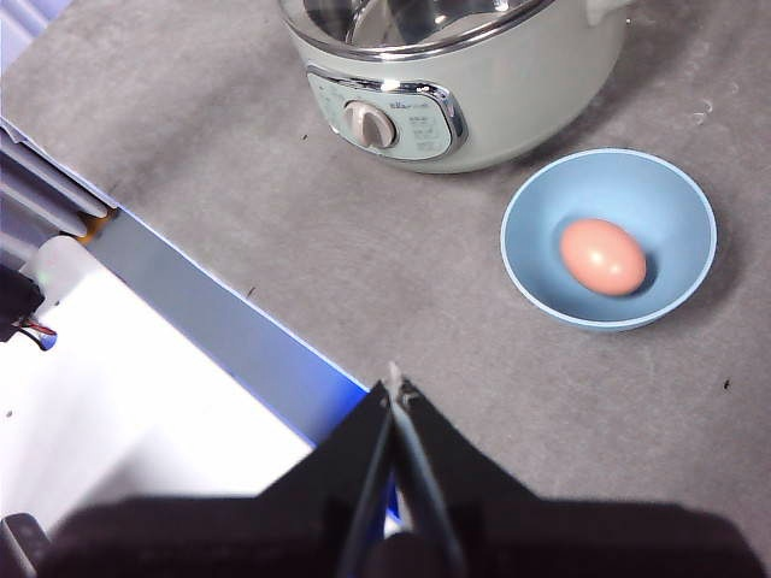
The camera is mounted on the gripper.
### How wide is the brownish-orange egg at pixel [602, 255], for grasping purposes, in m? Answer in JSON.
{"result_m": 0.041}

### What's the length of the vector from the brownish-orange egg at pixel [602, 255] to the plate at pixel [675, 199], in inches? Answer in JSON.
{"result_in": 2.2}

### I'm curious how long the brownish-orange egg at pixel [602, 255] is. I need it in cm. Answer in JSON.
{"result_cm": 5.8}

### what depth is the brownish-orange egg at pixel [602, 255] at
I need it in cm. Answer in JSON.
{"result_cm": 34.0}

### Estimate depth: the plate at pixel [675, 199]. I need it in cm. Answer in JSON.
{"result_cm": 33.6}

